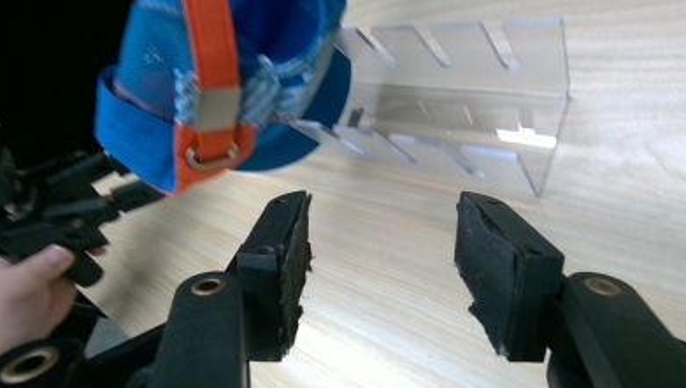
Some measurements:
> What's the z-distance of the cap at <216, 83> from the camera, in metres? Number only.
0.137
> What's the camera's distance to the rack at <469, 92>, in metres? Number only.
0.250
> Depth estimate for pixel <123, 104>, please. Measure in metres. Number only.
0.171
